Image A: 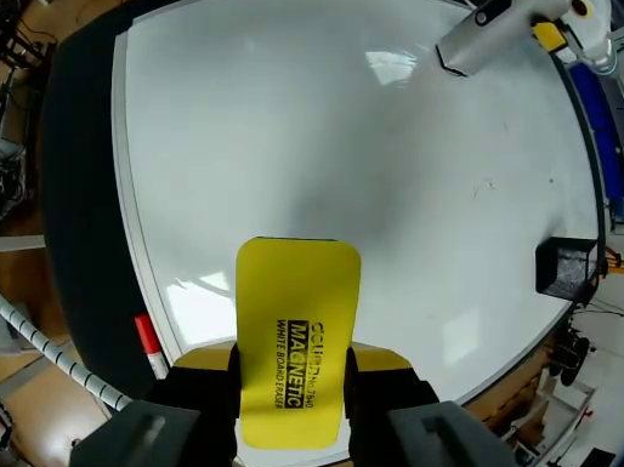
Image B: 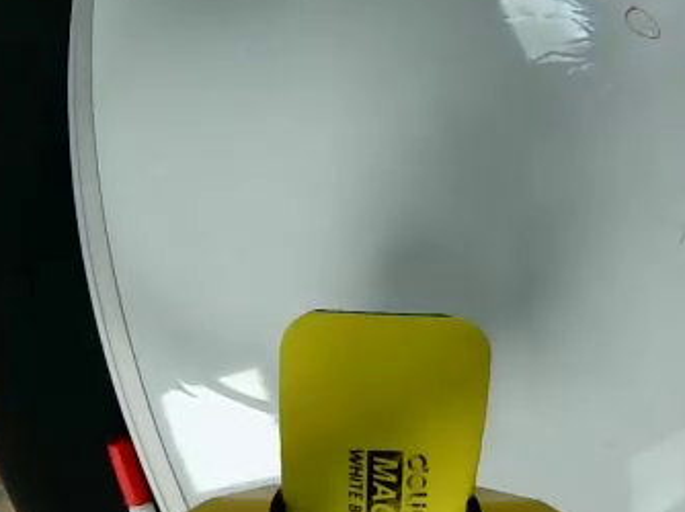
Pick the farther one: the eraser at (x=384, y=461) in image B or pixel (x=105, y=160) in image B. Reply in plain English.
I'd go with pixel (x=105, y=160) in image B.
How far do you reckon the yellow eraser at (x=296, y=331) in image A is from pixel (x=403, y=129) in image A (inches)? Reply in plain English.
Roughly 8.4 inches.
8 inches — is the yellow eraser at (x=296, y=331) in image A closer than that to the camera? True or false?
True
